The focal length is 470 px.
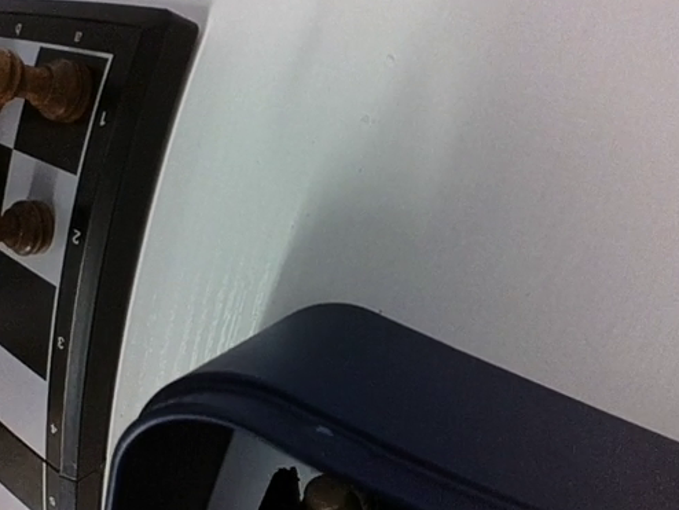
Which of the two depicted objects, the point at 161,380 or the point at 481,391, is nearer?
the point at 481,391

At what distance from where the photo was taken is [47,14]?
4.32 inches

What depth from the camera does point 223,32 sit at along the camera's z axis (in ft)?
0.37

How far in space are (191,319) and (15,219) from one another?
0.06 m

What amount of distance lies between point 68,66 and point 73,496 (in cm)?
13.2

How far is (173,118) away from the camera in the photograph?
11.8 centimetres

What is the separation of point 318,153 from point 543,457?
7.9 cm

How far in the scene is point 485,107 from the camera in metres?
0.10

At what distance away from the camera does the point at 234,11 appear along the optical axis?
0.362ft

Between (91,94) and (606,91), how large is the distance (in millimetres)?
125

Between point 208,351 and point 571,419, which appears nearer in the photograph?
point 571,419

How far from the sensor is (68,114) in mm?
104

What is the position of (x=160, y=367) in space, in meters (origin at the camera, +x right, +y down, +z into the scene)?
(-0.051, 0.032, 0.126)

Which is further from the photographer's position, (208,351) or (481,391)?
(208,351)

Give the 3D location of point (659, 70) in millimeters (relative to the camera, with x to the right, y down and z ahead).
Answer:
(73, -42, 85)

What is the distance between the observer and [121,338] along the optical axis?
0.13 metres

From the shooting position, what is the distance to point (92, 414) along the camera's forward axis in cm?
12.5

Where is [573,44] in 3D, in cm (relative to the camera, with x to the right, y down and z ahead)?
(5.3, -4.7, 9.0)

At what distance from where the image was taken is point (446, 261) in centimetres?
10.3

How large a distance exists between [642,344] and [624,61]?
0.212 ft

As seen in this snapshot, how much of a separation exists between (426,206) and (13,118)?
122 mm
